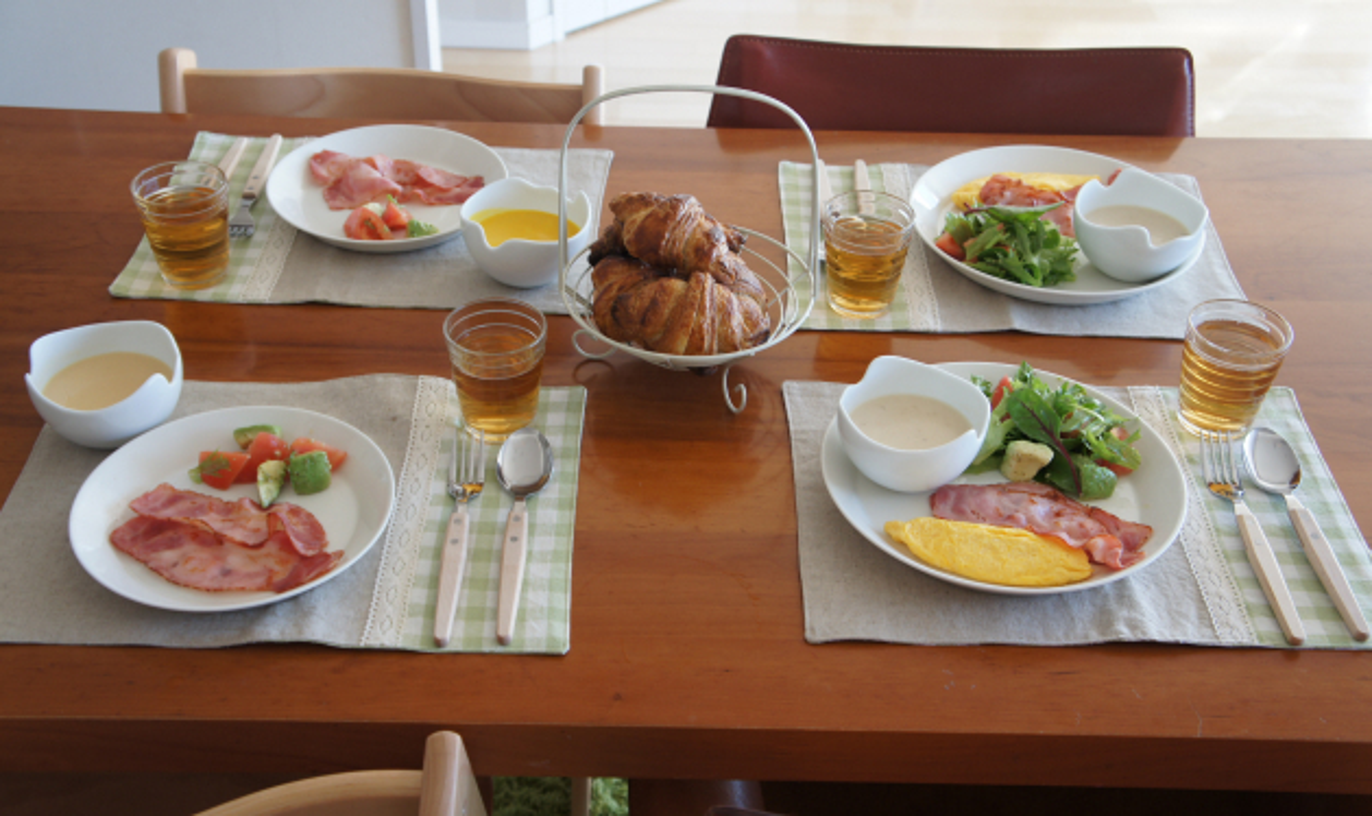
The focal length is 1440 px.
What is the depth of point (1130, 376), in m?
1.063
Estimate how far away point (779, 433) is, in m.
1.007
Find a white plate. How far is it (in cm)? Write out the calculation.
Position in the image: (904, 507)
Edge pixels: (829, 494), (1183, 498)
Span in the image = sqrt((1183 - 829)^2 + (498 - 494)^2) = 354 px
Physical span: about 23.2 cm
Distance = focal length * physical span / span in the image = 1440 * 23.2 / 354 = 94.4 cm
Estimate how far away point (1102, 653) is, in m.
0.859
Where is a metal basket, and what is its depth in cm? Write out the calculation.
Position in the image: (768, 273)
Edge pixels: (559, 225), (812, 295)
Span in the image = sqrt((812 - 559)^2 + (295 - 225)^2) = 263 px
Physical span: about 20.3 cm
Distance = focal length * physical span / span in the image = 1440 * 20.3 / 263 = 111.1 cm
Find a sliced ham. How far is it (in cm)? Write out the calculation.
Position in the image: (217, 557)
Edge pixels: (110, 540), (332, 568)
Span in the image = sqrt((332 - 110)^2 + (568 - 540)^2) = 224 px
Physical span: about 13.8 cm
Distance = focal length * physical span / span in the image = 1440 * 13.8 / 224 = 88.7 cm
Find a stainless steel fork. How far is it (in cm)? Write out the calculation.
Position in the image: (459, 524)
Edge pixels: (441, 644), (474, 430)
Span in the image = sqrt((474 - 441)^2 + (644 - 430)^2) = 217 px
Physical span: about 14.2 cm
Distance = focal length * physical span / span in the image = 1440 * 14.2 / 217 = 94.2 cm
